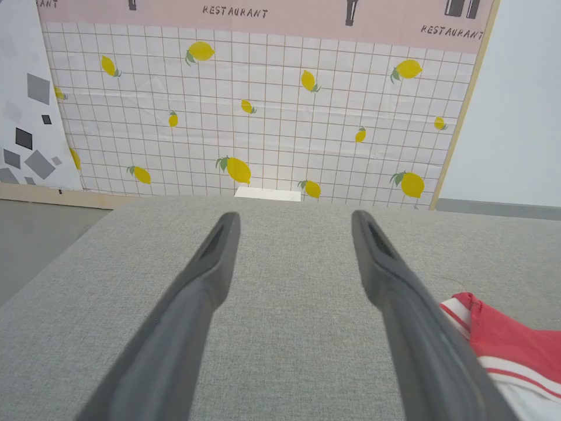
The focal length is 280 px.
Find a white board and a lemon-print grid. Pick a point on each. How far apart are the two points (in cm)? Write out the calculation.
White board: pixel (558, 144), depth: about 103.8 cm
Lemon-print grid: pixel (296, 147), depth: about 92.5 cm
Difference in the image plane: about 100.4 cm
Depth difference = 103.8 - 92.5 = 11.3 cm
Straight-line distance = sqrt(difference in the image plane^2 + depth difference^2) = sqrt(100.4^2 + 11.3^2) = 101.0 cm
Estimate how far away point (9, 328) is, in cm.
24.3
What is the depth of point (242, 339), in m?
0.233
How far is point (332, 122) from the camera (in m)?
0.883
